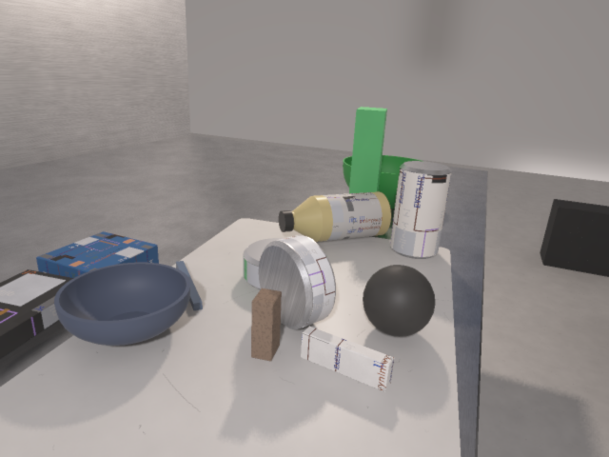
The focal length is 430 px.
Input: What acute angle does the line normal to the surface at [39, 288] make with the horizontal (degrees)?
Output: 90
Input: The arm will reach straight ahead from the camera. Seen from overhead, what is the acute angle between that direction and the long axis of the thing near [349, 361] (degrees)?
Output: 60
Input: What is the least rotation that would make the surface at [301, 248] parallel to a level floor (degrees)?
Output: 16
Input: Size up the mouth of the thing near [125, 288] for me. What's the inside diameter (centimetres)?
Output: 10.5
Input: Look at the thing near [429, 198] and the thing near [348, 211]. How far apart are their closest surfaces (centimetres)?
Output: 1.0
